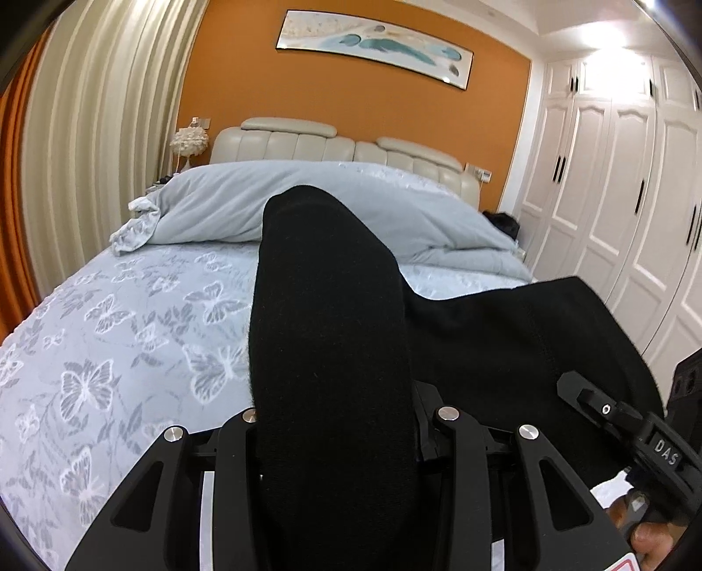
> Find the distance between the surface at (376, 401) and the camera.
About 6.9 cm
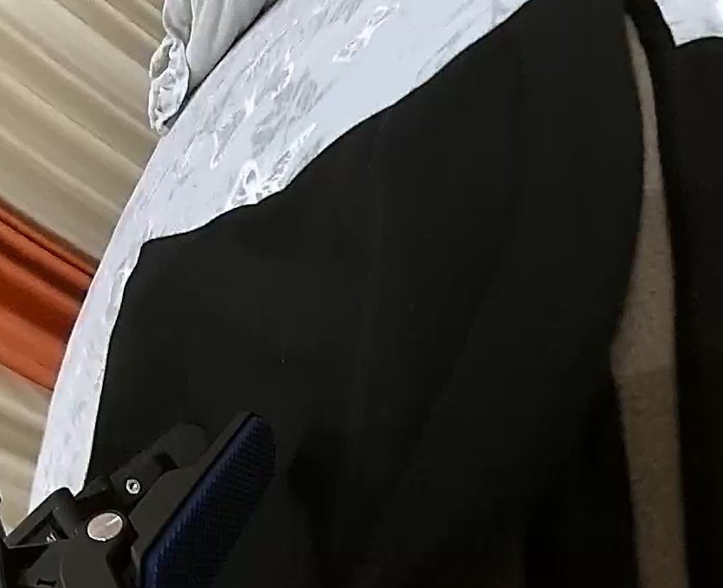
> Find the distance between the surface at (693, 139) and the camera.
About 9.8 cm
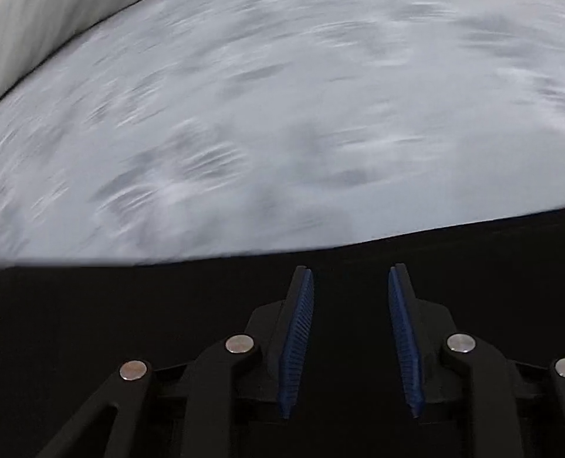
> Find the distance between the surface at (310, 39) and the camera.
About 34.7 cm
